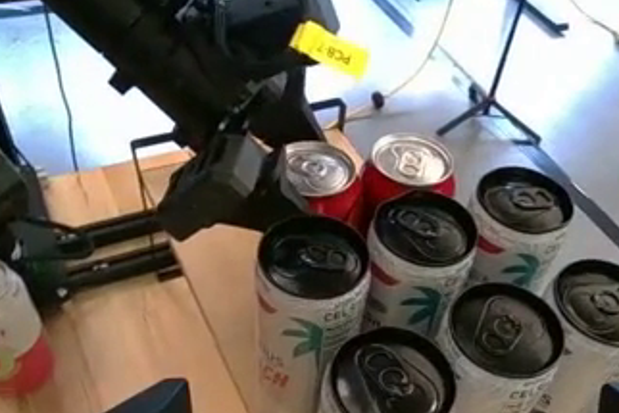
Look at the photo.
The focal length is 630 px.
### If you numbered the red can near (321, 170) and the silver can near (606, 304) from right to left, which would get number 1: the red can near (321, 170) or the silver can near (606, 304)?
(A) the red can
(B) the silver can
(B) the silver can

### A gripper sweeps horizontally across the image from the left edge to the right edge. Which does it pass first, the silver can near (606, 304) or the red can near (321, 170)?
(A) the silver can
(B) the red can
(B) the red can

